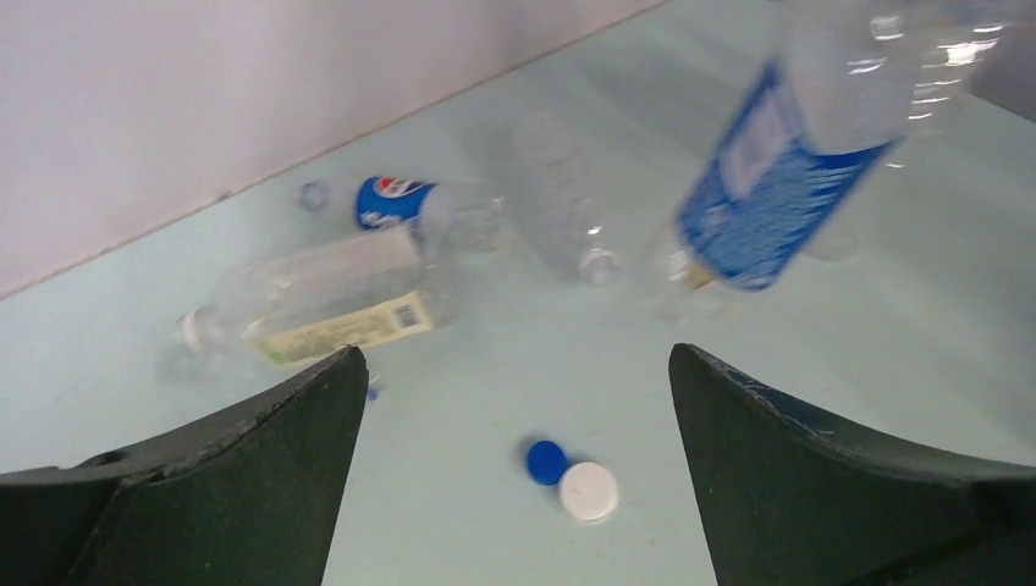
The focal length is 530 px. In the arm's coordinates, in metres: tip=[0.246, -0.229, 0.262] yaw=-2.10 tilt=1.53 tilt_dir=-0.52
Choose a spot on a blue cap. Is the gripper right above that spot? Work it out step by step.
Blue cap: at (545, 460)
Spot straight below the gripper: (560, 546)
Gap right in the image ≈ -0.008 m
Gap up in the image ≈ 0.055 m
Image right, in the arm's axes = (cos(yaw), sin(yaw)) = (cos(-2.10), sin(-2.10)) = (-0.505, -0.863)
Image up, in the arm's axes = (-sin(yaw), cos(yaw)) = (0.863, -0.505)
Move = gap right · image right + gap up · image up = -0.008 · (-0.505, -0.863) + 0.055 · (0.863, -0.505) = (0.052, -0.021) m
New position = tip + move = (0.246, -0.229) + (0.052, -0.021) = (0.298, -0.250) m
Distance to move = √(0.052² + (-0.021)²) = 0.056 m
Lined up (within 0.02 m)? 0.056 ≥ 0.02, so no
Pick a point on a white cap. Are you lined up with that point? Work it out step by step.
White cap: at (588, 488)
Spot straight below the gripper: (560, 546)
Gap right in the image ≈ 0.021 m
Gap up in the image ≈ 0.034 m
Image right, in the arm's axes = (cos(yaw), sin(yaw)) = (cos(-2.10), sin(-2.10)) = (-0.505, -0.863)
Image up, in the arm's axes = (-sin(yaw), cos(yaw)) = (0.863, -0.505)
Move = gap right · image right + gap up · image up = 0.021 · (-0.505, -0.863) + 0.034 · (0.863, -0.505) = (0.019, -0.035) m
New position = tip + move = (0.246, -0.229) + (0.019, -0.035) = (0.265, -0.264) m
Distance to move = √(0.019² + (-0.035)²) = 0.040 m
Lined up (within 0.02 m)? 0.040 ≥ 0.02, so no
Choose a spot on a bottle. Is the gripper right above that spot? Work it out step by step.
Bottle: at (555, 214)
Spot straight below the gripper: (560, 546)
Gap right in the image ≈ 0.009 m
Gap up in the image ≈ 0.275 m
Image right, in the arm's axes = (cos(yaw), sin(yaw)) = (cos(-2.10), sin(-2.10)) = (-0.505, -0.863)
Image up, in the arm's axes = (-sin(yaw), cos(yaw)) = (0.863, -0.505)
Move = gap right · image right + gap up · image up = 0.009 · (-0.505, -0.863) + 0.275 · (0.863, -0.505) = (0.233, -0.147) m
New position = tip + move = (0.246, -0.229) + (0.233, -0.147) = (0.479, -0.376) m
Distance to move = √(0.233² + (-0.147)²) = 0.275 m
Lined up (within 0.02 m)? 0.275 ≥ 0.02, so no
